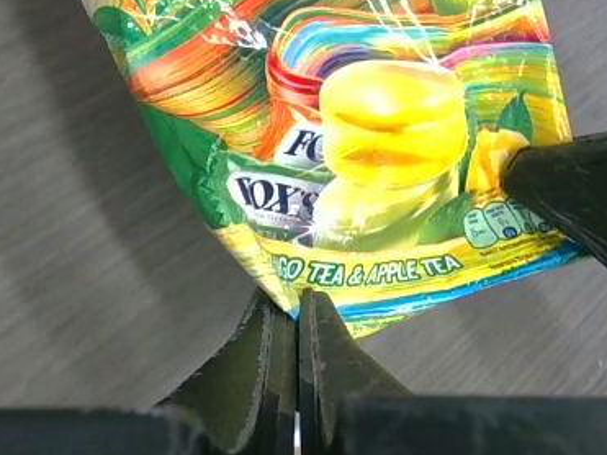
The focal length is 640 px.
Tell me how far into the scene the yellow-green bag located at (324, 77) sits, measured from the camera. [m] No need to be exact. About 0.14 meters.
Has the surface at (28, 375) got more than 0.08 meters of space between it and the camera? Yes.
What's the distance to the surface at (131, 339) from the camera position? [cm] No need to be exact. About 19 centimeters.
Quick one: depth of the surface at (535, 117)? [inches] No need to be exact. About 7 inches.
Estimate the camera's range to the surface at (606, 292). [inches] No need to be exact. About 11 inches.
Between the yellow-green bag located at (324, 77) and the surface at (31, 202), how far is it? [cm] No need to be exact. About 10 centimeters.
